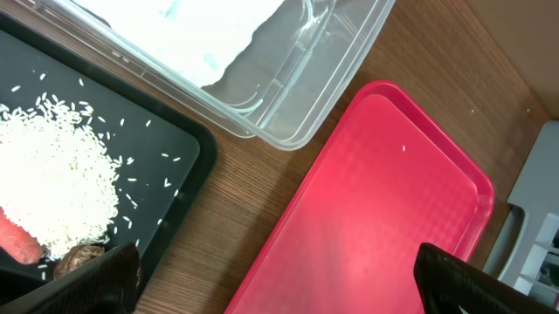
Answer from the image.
the black tray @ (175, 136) z-depth: 25.9 centimetres
the black tray lateral side vs the fingertips: left
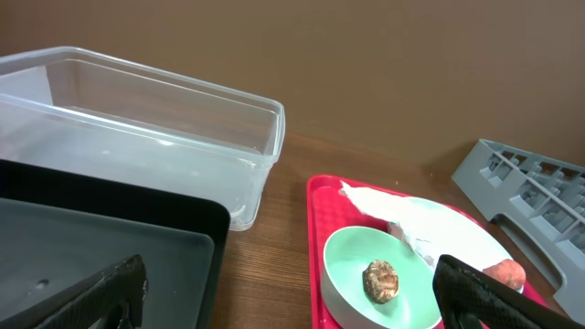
the pale-green bowl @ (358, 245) z-depth: 33.1 centimetres
the pale-green bowl lateral side vs the fingertips: right
